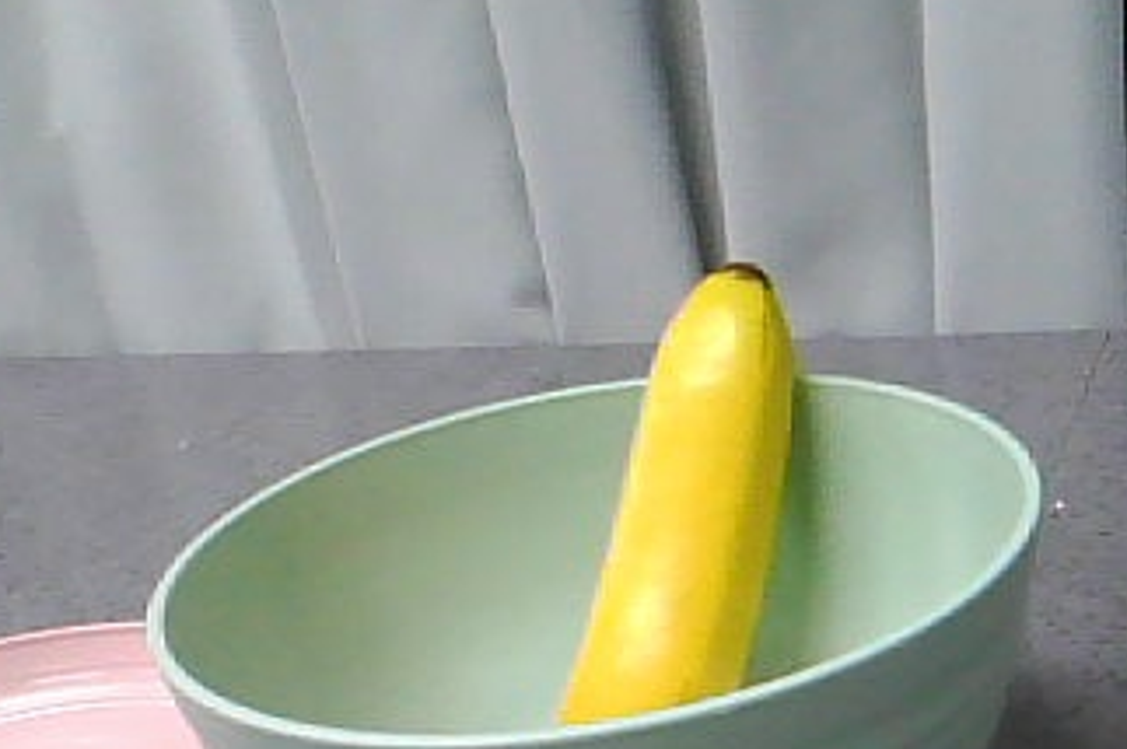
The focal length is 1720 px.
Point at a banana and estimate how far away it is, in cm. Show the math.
Location: (698, 509)
Endpoints: (624, 485), (776, 525)
Size in the image = √((776 - 624)² + (525 - 485)²) = 157 px
Physical size ≈ 4.0 cm
Distance = focal length · physical size / size in the image = 1720 · 4.0 / 157 = 43.8 cm
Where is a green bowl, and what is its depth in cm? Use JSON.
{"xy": [365, 638], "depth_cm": 45.8}
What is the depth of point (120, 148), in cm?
91.6
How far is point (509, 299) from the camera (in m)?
0.876
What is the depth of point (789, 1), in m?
0.765
